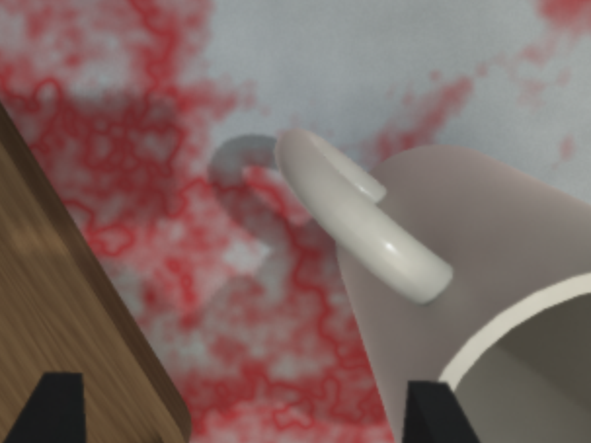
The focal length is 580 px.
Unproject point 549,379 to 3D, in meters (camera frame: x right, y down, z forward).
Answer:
(0.068, 0.042, 0.170)

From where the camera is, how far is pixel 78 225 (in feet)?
0.652

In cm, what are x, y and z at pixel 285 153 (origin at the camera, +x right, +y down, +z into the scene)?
(-0.2, -1.5, 12.2)

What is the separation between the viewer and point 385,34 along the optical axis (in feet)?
0.606

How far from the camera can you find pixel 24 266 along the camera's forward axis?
0.653ft

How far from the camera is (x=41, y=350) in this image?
0.684 feet

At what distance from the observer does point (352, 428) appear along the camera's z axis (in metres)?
0.226

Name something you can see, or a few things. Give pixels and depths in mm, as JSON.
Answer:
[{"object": "mug", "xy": [566, 383], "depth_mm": 165}]

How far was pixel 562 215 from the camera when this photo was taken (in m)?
0.115

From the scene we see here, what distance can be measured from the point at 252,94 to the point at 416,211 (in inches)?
2.89

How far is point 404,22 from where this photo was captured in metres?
0.184

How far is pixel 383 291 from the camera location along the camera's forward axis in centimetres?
13.3
